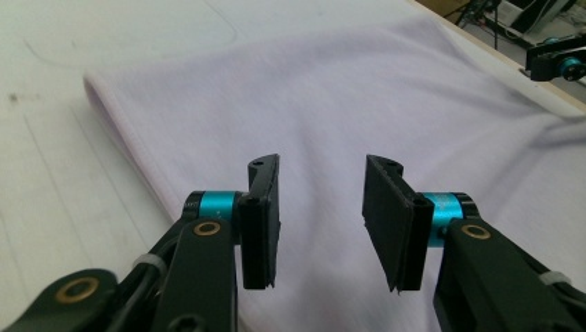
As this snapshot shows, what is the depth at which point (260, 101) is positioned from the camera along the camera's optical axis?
207 millimetres

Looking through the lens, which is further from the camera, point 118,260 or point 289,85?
point 289,85

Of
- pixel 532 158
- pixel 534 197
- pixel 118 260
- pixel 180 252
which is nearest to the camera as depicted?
pixel 180 252

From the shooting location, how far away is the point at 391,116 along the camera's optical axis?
0.784ft

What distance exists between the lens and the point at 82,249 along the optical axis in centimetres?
11.8

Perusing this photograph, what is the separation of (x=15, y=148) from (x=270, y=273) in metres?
0.141

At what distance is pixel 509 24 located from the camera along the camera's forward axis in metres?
2.620

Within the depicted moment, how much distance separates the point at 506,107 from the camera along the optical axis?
0.309m

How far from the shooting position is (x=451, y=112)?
27.0 centimetres

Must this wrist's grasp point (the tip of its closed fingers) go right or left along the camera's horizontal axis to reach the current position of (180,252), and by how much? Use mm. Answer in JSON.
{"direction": "left", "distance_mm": 32}

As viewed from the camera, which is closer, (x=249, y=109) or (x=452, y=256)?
(x=452, y=256)

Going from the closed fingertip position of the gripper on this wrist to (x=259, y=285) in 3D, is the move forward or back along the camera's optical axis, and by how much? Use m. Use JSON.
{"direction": "back", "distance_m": 0.036}

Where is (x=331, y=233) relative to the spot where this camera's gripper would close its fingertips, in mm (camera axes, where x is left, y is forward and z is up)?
(-10, 41, -27)

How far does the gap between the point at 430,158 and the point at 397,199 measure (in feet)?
0.517

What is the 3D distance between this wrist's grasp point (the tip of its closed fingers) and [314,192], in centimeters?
5.5

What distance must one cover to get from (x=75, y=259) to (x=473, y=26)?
320.2 cm

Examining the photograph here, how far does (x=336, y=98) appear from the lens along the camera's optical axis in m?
0.234

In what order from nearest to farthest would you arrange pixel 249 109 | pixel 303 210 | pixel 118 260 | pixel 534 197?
pixel 118 260
pixel 303 210
pixel 249 109
pixel 534 197

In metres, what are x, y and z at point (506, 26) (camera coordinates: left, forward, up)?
(-1.883, 2.627, 1.227)

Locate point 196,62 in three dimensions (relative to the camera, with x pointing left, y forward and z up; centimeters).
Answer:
(6.8, 21.1, 7.3)

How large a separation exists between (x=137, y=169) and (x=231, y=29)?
165mm

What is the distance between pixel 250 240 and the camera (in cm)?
7.5

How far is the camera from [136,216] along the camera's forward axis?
0.434 ft

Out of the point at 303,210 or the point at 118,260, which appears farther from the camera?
the point at 303,210

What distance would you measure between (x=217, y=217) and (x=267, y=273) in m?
0.020

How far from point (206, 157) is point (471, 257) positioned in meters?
0.135

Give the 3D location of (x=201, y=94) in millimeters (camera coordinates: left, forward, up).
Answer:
(60, 195, 46)
